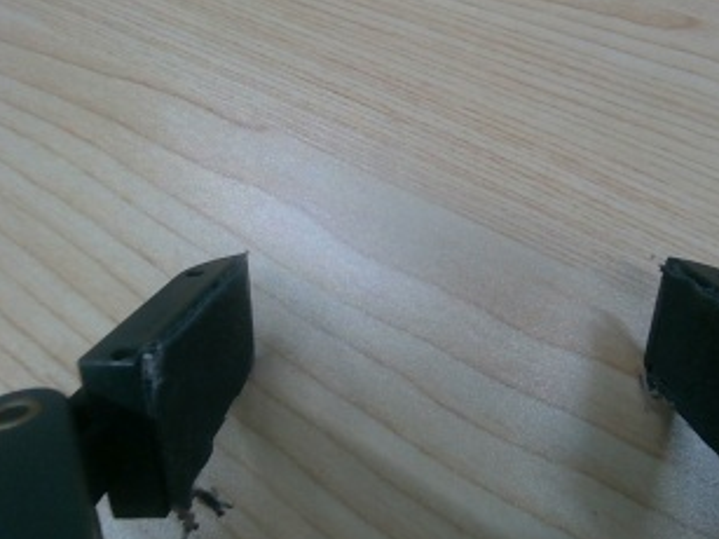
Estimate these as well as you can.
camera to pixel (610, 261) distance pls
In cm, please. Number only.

11.0

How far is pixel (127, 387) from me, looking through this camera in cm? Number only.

6.3

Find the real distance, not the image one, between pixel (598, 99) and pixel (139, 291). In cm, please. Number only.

12.4

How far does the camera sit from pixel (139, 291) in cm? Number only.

11.5

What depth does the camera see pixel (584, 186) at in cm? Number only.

11.9

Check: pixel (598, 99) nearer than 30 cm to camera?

Yep.

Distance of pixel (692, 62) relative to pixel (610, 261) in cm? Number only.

7.3

